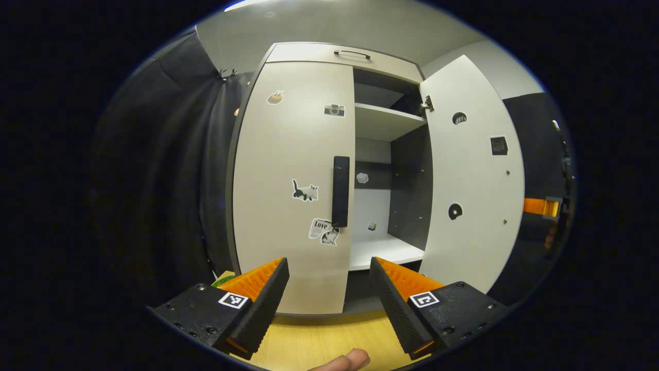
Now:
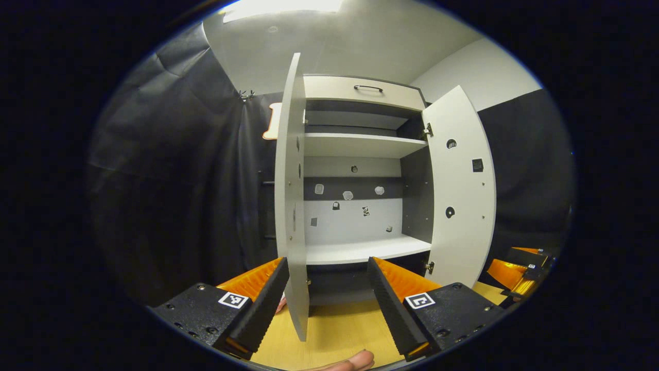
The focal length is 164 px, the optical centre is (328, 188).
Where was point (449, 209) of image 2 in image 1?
[453, 207]
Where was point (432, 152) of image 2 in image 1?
[432, 131]
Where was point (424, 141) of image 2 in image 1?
[422, 117]
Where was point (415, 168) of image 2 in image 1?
[407, 152]
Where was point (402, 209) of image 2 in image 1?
[390, 203]
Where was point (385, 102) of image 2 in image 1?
[372, 69]
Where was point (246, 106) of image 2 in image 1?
[225, 85]
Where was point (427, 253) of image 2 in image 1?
[418, 264]
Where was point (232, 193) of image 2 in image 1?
[197, 177]
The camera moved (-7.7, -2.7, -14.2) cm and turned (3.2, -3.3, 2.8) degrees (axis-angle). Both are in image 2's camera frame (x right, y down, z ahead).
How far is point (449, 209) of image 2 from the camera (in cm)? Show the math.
Same point in image 1: (453, 207)
Lens distortion: too large to triangulate
Depth ≈ 41.9 cm
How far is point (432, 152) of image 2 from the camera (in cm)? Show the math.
Same point in image 1: (432, 131)
Lens distortion: too large to triangulate
Depth ≈ 49.8 cm
